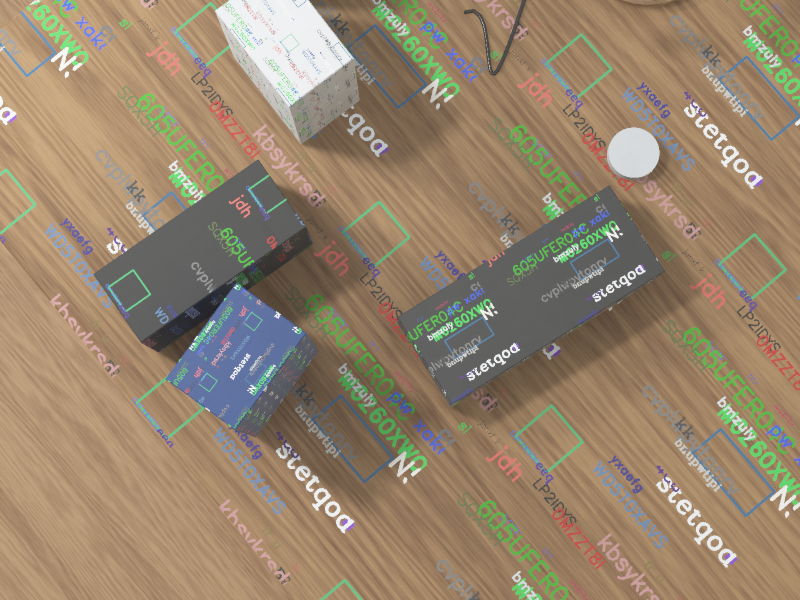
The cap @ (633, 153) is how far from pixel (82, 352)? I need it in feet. About 2.9 feet, straight-line.
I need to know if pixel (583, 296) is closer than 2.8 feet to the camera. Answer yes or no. no
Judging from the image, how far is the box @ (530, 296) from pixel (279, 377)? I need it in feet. Estimated: 0.7 feet.
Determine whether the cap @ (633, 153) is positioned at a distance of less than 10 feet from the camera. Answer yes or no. yes
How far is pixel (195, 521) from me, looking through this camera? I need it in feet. Looks like 6.9 feet.
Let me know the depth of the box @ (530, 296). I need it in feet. 4.8 feet, roughly.
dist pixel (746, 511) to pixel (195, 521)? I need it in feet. Looks like 2.7 feet.
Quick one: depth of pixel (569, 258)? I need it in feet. It's 4.8 feet away.
